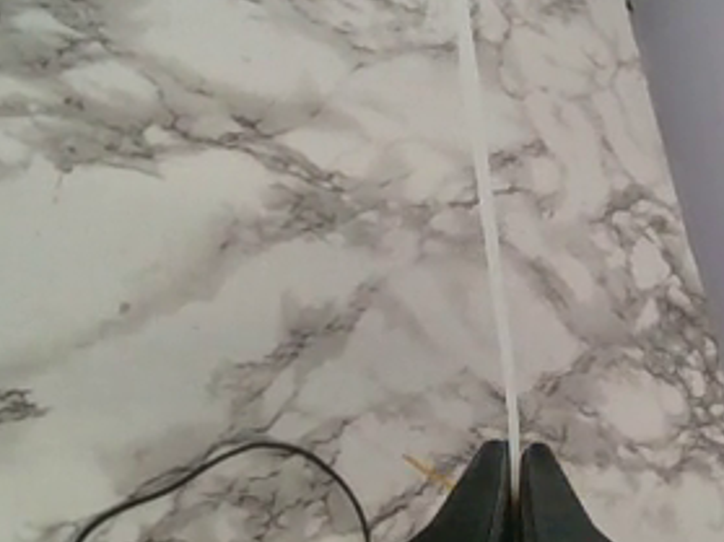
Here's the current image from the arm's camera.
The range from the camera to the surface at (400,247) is 0.563 m.
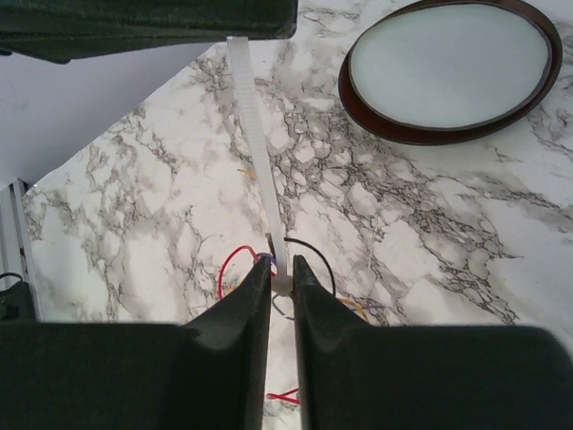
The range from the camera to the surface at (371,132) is 0.362 m.
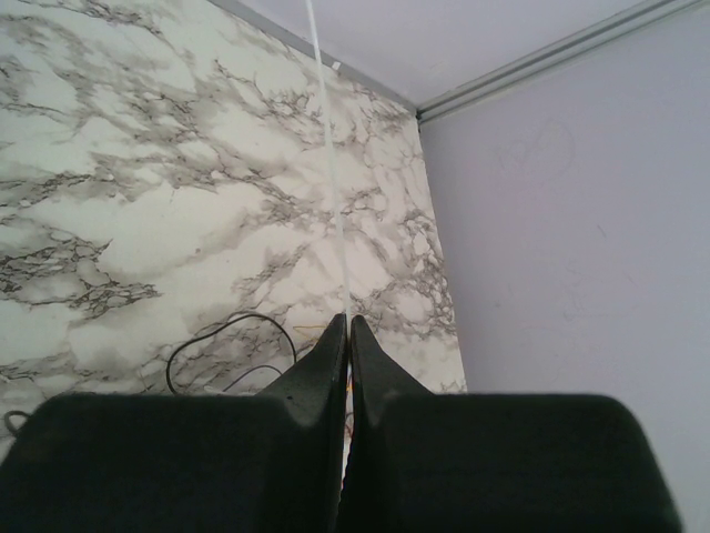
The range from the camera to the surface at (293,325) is 0.479 m.
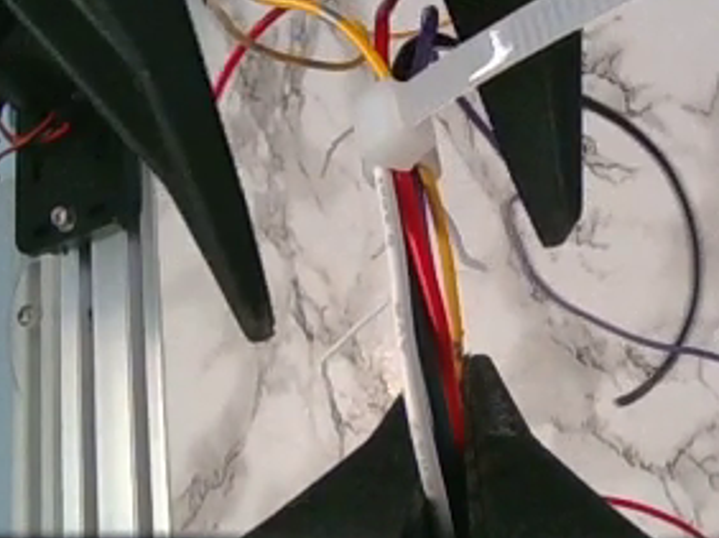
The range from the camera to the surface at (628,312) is 0.362 m.
